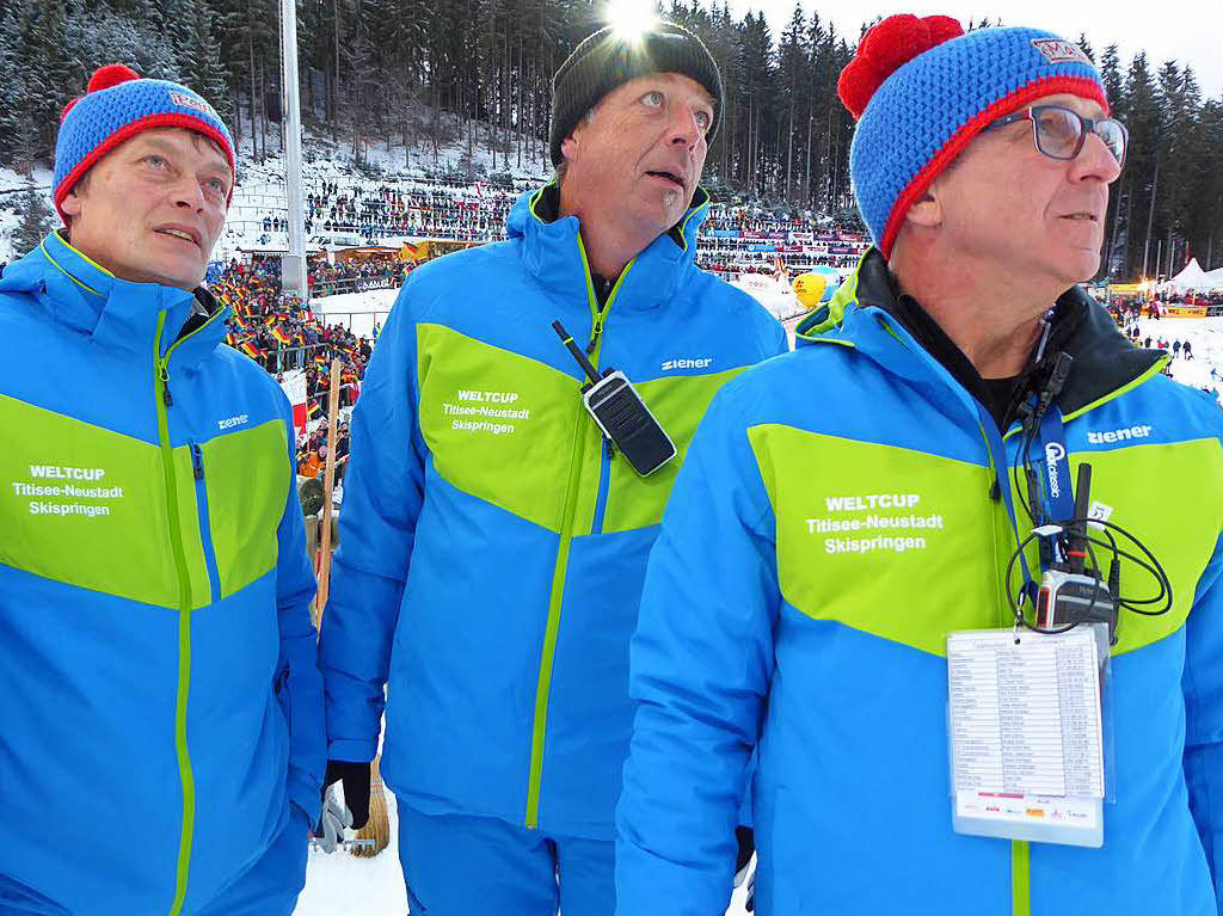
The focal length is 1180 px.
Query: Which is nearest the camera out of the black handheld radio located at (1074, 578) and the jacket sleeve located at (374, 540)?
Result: The black handheld radio sits closer.
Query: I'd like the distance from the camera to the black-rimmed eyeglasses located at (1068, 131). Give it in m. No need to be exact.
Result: Roughly 1.00 m from the viewpoint.
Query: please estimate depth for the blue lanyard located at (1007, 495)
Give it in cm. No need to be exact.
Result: Roughly 96 cm.
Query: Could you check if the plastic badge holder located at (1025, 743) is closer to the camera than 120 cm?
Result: Yes.
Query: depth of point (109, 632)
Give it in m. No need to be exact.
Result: 1.22 m from the camera.
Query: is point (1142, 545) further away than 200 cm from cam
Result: No.
